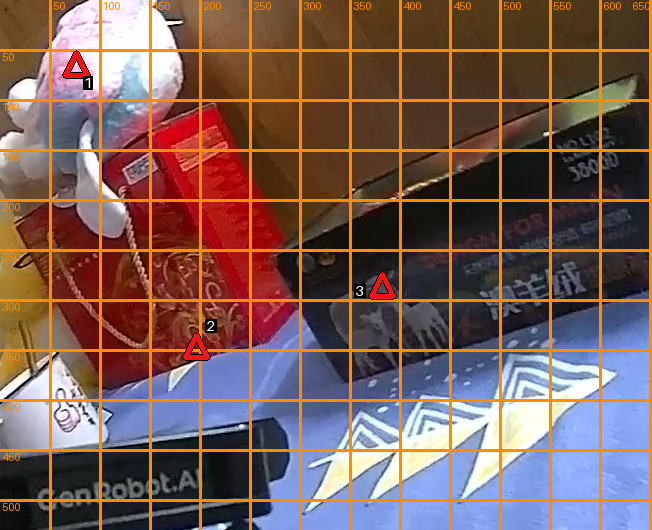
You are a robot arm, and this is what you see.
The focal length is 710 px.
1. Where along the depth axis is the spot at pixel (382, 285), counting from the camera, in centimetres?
36.1
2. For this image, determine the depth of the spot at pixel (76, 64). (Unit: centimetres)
54.0
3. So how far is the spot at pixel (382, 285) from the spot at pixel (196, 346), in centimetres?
29.5
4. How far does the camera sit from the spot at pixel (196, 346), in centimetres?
61.4
